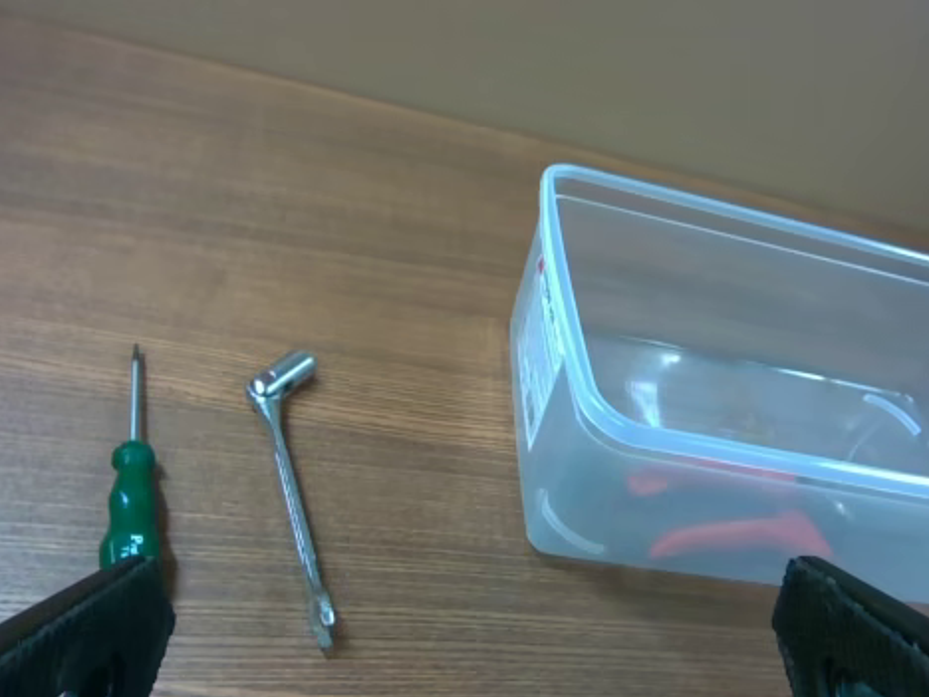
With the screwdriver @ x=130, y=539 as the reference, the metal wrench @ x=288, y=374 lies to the right in the picture.
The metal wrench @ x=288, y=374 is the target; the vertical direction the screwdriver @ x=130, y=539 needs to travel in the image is up.
